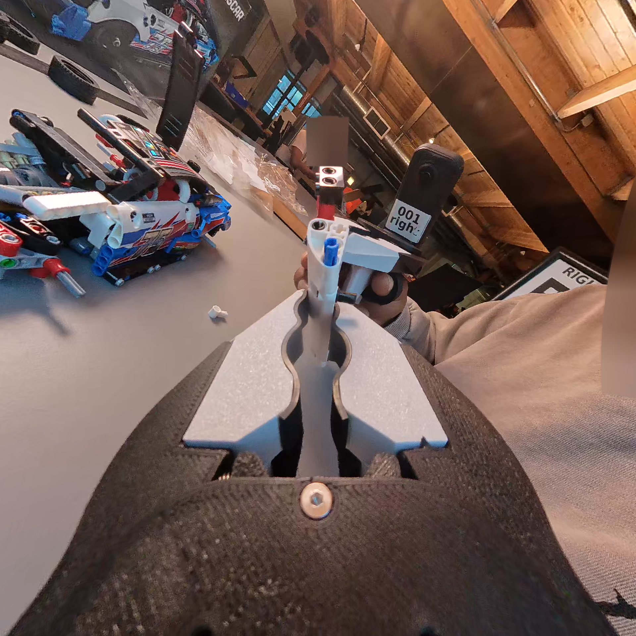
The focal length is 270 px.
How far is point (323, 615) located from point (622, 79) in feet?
14.004

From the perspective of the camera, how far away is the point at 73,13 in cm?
35.7

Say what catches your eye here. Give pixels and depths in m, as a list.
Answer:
- blue pin (329, 251): 0.094 m

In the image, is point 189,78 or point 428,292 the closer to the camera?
point 189,78

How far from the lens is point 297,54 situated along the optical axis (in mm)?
4570

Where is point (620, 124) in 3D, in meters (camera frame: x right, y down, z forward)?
(3.198, -2.049, 2.823)

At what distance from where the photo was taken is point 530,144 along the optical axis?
322.8cm

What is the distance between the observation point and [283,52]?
179.81 inches

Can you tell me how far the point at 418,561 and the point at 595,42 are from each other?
14.745 ft

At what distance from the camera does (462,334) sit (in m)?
0.376

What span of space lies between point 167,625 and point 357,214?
14.495 ft

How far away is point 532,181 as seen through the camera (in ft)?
11.557

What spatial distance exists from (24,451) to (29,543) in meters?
0.030

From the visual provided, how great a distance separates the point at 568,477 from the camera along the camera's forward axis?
178 millimetres

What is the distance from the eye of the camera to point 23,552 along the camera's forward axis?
82 millimetres

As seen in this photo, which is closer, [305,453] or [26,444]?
[26,444]

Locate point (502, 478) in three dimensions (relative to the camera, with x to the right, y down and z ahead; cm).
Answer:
(4.0, 3.5, 5.7)

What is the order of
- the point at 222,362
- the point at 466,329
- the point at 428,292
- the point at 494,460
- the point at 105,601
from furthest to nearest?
the point at 428,292
the point at 466,329
the point at 222,362
the point at 494,460
the point at 105,601
